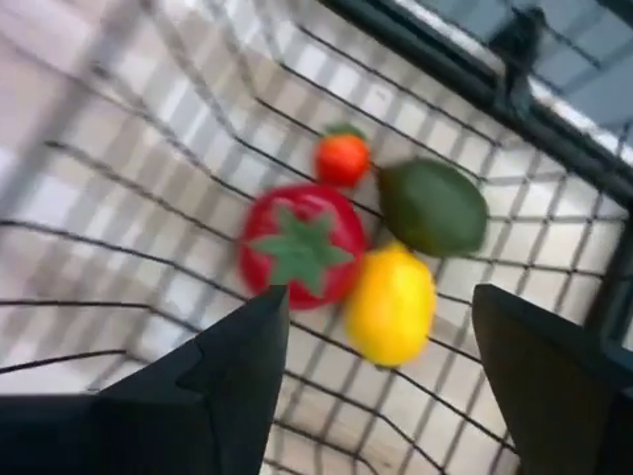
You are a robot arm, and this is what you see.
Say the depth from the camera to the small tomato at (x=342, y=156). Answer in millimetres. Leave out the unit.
248
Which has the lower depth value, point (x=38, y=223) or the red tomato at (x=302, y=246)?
red tomato at (x=302, y=246)
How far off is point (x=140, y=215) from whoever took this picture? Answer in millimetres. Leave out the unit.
263
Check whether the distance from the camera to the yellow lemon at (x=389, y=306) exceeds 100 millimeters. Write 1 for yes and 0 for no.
1
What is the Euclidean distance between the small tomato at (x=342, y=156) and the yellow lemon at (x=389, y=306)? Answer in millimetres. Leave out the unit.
89
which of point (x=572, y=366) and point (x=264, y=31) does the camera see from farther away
point (x=264, y=31)
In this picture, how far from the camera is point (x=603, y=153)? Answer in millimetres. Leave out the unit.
283
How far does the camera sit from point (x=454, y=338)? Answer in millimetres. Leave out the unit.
279
